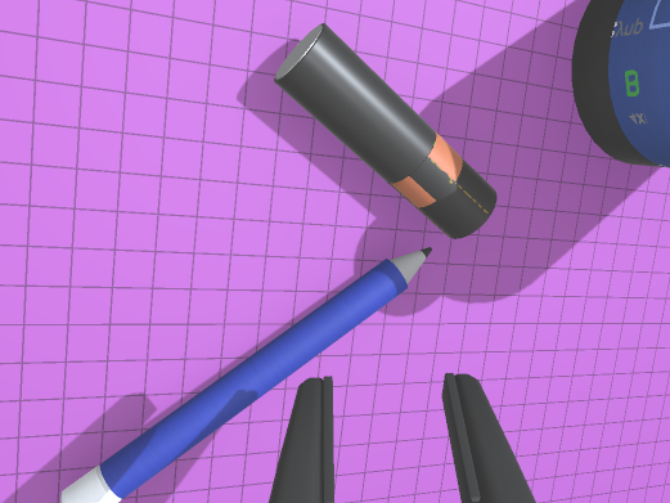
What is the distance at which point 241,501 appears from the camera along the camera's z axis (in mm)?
173

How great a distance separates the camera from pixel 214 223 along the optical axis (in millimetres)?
154

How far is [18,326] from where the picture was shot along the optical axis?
143 mm

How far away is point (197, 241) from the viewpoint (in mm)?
154

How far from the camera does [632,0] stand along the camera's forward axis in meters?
0.164

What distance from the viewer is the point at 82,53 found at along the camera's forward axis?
0.448ft

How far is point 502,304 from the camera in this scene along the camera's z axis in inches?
7.53

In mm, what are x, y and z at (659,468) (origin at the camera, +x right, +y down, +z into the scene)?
(124, 83, 233)

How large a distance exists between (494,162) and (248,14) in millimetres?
82

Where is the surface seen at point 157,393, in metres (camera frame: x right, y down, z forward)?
(-0.045, 0.036, 0.158)

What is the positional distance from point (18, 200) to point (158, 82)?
0.041 m

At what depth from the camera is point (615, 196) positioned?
19.9 cm
